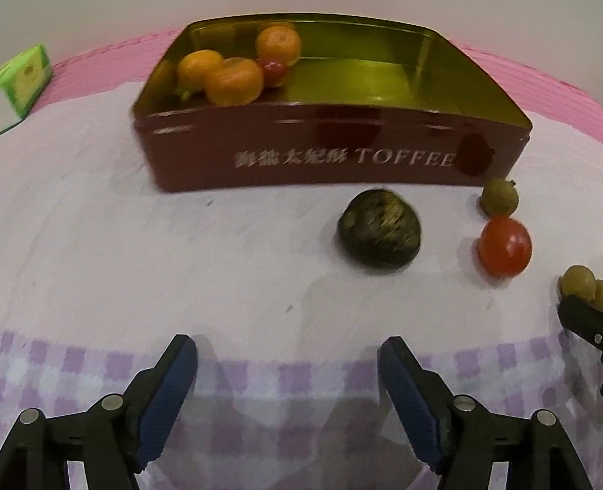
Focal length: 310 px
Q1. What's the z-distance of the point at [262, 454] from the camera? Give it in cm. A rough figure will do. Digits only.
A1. 10

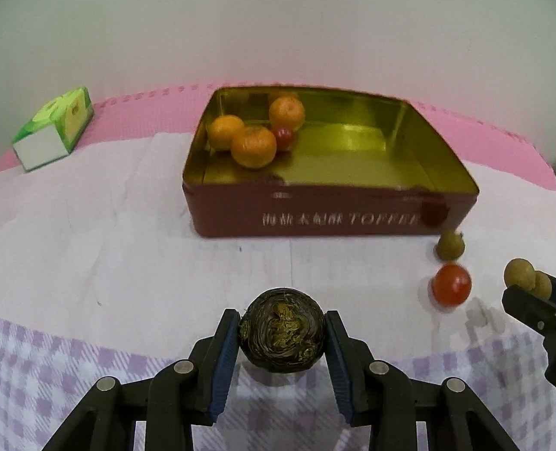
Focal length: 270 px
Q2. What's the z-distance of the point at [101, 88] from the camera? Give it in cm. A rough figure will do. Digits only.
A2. 36

